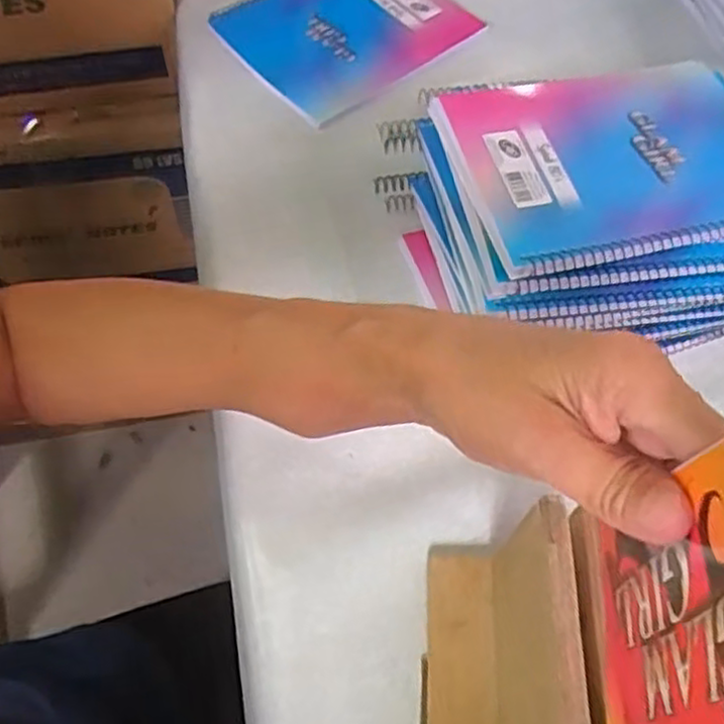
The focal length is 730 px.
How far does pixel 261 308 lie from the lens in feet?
0.943

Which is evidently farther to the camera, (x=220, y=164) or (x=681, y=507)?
(x=220, y=164)

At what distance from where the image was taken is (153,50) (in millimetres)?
667

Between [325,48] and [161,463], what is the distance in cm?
87.1

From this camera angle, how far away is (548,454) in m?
0.208

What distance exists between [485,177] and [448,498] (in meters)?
0.199

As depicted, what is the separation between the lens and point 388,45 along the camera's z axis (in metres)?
0.640

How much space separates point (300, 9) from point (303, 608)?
1.629 ft

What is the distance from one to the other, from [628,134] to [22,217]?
0.636 metres

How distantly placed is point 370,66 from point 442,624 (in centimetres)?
46.5

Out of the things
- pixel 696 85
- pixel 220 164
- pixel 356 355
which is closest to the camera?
pixel 356 355

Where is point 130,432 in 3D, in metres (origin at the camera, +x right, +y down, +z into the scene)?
(-0.410, 0.126, 1.315)

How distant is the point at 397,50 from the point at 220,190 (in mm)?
210

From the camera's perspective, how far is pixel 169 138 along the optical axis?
0.740 meters

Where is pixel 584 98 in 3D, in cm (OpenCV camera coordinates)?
(15.0, -17.7, 48.6)

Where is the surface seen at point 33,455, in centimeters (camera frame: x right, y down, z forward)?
(-58.8, 16.9, 133.4)

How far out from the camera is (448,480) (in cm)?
42.9

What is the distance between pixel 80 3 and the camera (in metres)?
0.619

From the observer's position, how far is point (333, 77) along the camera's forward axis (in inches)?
24.50

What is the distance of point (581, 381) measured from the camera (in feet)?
0.680

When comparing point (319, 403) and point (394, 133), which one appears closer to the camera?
point (319, 403)

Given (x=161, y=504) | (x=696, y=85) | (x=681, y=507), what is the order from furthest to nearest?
1. (x=161, y=504)
2. (x=696, y=85)
3. (x=681, y=507)

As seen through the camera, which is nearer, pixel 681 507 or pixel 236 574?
pixel 681 507
